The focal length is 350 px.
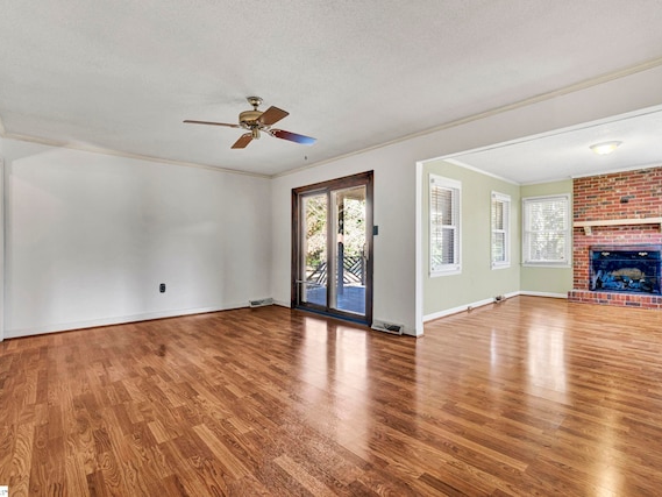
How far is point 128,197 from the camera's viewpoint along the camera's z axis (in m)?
5.17

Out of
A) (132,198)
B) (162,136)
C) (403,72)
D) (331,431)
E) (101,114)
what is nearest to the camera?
(331,431)

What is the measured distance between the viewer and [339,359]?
11.4 ft

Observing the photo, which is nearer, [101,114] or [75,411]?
[75,411]

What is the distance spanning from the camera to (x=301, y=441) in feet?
6.58

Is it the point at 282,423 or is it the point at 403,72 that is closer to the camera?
the point at 282,423

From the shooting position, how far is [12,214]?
4340mm

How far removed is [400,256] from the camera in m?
4.42

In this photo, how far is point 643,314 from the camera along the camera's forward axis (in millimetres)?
5242

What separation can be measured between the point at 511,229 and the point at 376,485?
6.79 metres

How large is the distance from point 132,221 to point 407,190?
13.0 ft

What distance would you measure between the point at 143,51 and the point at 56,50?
58 cm

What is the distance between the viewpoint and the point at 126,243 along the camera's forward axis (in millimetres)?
5140

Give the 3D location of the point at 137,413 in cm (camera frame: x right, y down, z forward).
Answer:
(-129, 111, 239)

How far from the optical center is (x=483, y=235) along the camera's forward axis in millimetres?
6280

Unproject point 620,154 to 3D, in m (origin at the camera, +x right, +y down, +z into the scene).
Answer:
(4.47, -1.45, 5.15)

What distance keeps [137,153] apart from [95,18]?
3.30 m

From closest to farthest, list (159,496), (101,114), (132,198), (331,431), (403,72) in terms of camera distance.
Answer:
(159,496) < (331,431) < (403,72) < (101,114) < (132,198)

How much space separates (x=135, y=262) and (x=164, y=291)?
606 mm

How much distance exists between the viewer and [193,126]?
3961 millimetres

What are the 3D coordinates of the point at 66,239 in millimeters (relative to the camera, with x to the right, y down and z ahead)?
(-3435, -122, 4698)

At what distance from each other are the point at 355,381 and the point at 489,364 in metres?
1.33
